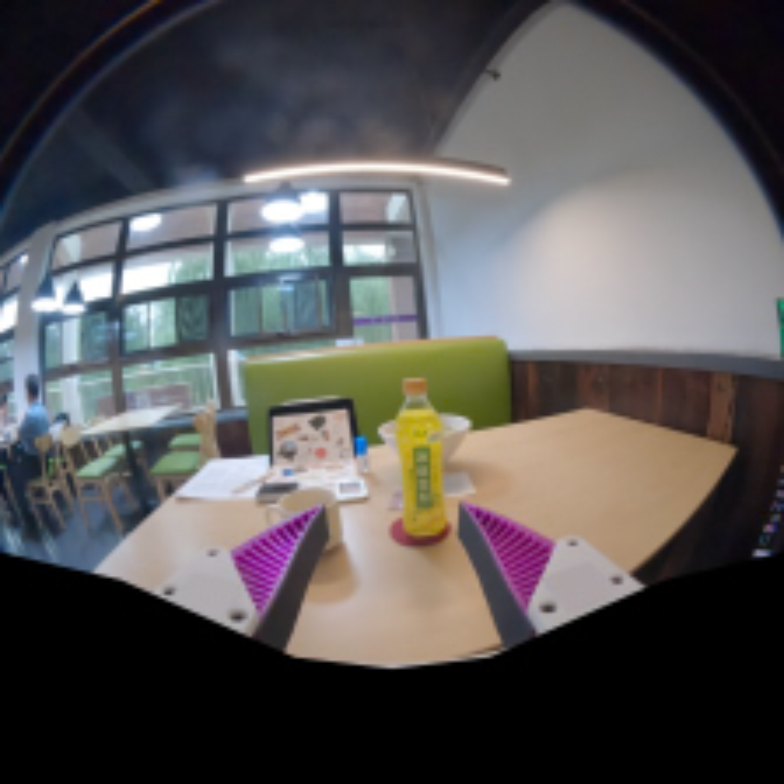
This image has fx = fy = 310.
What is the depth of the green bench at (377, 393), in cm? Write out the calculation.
Physical size: about 37.4 cm
Opposite edges: (373, 344), (380, 424)
Apparent size = sqrt((380 - 373)^2 + (424 - 344)^2) = 80 px
Depth = focal length * physical size / apparent size = 310 * 37.4 / 80 = 144.9 cm
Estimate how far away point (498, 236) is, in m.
1.628
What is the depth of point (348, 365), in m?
1.368
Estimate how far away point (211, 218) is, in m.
2.370
